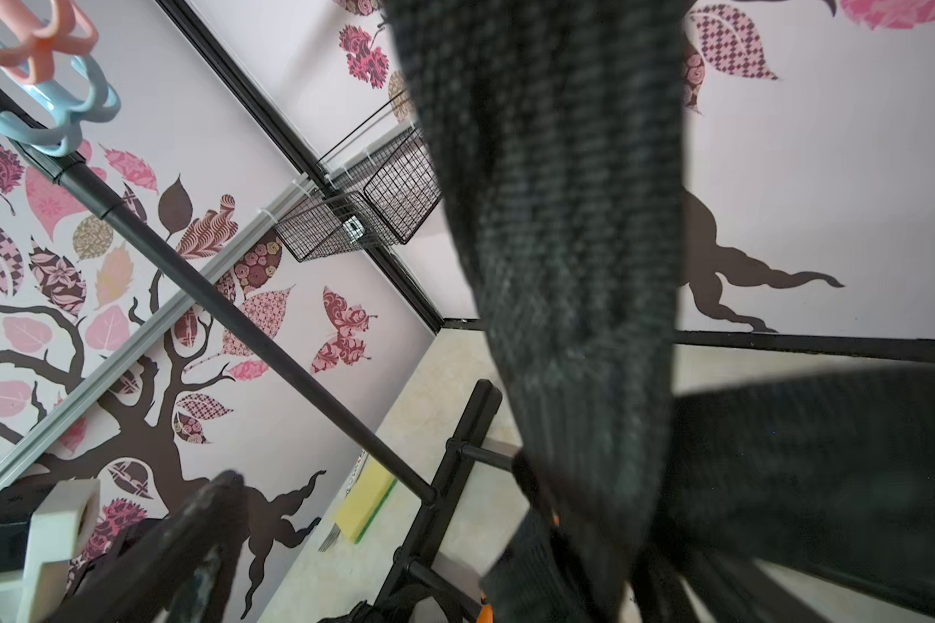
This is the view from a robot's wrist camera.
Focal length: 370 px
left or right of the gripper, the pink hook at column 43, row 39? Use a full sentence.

Relative to the end effector, the pink hook at column 43, row 39 falls on the left.

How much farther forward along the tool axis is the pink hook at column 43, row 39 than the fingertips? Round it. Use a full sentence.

Along the gripper's pointing direction, the pink hook at column 43, row 39 lies ahead of the fingertips by 6 inches.

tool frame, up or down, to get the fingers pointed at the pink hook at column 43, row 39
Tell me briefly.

Go up.

